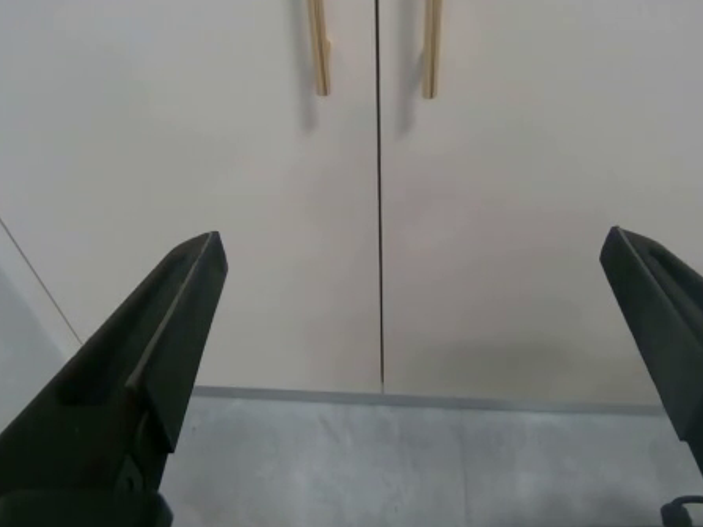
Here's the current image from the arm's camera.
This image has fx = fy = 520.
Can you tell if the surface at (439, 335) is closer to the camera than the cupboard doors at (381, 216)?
nope
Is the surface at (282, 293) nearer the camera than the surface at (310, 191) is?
nope
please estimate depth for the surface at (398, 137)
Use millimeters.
412
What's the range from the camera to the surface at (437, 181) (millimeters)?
436
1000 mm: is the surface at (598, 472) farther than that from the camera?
nope
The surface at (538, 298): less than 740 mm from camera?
yep
